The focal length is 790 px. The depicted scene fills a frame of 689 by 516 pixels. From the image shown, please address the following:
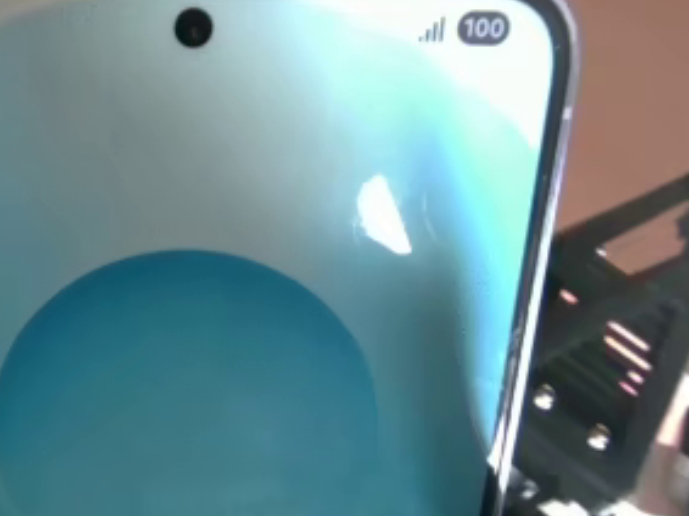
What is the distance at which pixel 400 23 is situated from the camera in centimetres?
7.3

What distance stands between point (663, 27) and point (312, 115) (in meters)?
0.784

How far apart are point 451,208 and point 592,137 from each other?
795 millimetres

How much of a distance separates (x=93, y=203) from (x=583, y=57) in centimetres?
79.9

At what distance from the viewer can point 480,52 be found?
0.075 m

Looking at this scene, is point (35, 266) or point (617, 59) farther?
point (617, 59)

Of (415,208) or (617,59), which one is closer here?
(415,208)

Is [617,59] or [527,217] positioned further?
[617,59]

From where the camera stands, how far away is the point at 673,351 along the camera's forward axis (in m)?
0.269

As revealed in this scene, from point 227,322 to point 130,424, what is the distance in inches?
0.57

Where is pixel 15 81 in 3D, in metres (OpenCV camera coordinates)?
(-0.029, -0.016, 0.066)

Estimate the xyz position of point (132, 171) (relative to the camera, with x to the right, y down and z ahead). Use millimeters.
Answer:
(-19, -8, 70)

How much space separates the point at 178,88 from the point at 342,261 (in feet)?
0.073

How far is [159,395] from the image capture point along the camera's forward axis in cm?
7.6

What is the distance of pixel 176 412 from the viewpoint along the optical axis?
0.077 metres

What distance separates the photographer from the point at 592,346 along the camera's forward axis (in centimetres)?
28.5

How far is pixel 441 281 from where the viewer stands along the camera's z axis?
7.9 cm

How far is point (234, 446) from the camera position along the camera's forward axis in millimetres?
79

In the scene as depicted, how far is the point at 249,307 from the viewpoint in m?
0.076

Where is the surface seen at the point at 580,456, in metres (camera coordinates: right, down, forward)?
(0.077, 0.067, 0.280)
